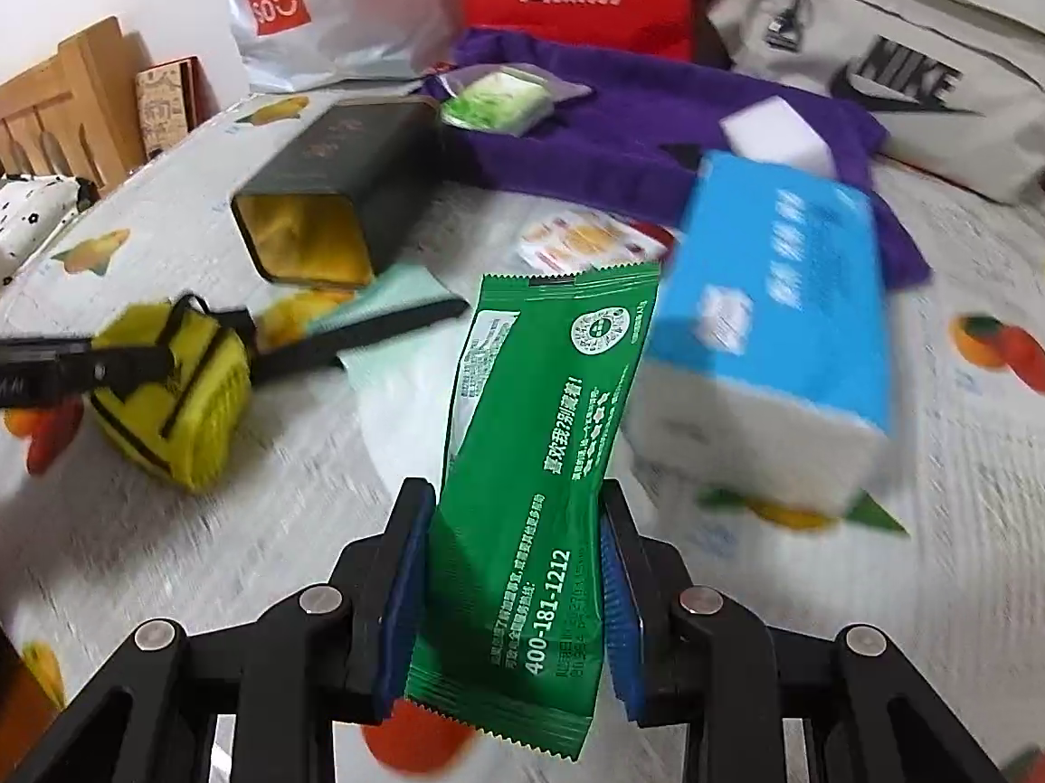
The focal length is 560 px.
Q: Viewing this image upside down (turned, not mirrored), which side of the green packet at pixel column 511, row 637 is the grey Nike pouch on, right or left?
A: Left.
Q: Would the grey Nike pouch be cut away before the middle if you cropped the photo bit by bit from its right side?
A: Yes.
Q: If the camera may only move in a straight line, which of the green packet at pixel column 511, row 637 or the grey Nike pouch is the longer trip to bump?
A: The grey Nike pouch.
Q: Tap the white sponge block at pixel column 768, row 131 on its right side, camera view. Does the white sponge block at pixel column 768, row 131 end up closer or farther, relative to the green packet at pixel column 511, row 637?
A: Closer.
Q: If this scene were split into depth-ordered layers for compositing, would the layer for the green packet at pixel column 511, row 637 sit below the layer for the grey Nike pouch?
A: No.
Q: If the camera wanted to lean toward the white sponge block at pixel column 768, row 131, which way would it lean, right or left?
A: Right.
